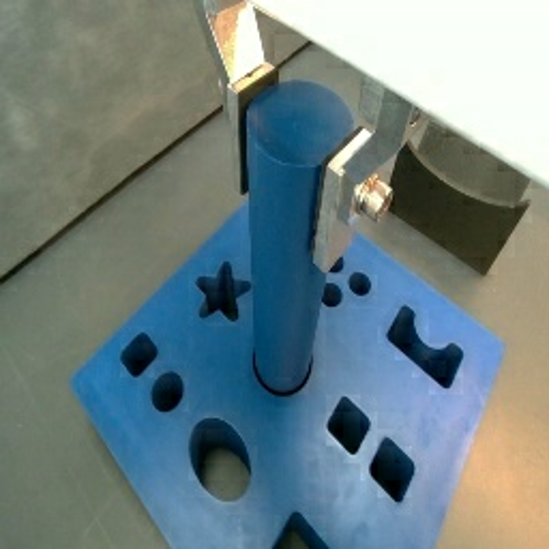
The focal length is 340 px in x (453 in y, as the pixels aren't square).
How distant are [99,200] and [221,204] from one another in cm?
14.6

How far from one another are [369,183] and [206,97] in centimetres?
40.6

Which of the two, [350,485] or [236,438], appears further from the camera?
[236,438]

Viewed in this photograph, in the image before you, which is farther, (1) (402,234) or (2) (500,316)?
(1) (402,234)

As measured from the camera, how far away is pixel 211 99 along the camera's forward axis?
0.473 metres

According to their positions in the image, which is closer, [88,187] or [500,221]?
[500,221]

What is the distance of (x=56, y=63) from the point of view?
1.189 ft

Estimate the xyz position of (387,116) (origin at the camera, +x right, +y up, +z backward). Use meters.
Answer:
(0.037, 0.037, -0.103)

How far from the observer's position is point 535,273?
34.6 cm

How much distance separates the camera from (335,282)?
0.910 ft

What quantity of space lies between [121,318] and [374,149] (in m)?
0.280

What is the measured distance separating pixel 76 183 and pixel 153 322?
0.202 metres

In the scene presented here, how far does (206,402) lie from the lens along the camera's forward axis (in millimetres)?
229

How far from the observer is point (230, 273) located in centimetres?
28.4

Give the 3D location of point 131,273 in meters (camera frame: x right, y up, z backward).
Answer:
(-0.140, 0.003, -0.345)

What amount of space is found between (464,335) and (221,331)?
0.184 metres

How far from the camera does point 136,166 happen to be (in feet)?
1.355

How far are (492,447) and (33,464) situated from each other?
360 millimetres

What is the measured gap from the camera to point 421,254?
35.9 cm

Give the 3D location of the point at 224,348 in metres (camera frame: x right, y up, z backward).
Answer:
(-0.032, -0.040, -0.249)

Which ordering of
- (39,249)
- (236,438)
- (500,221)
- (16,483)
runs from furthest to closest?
1. (39,249)
2. (500,221)
3. (16,483)
4. (236,438)

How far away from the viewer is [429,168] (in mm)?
336

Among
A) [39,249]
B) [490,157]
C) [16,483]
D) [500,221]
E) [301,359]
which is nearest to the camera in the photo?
[301,359]
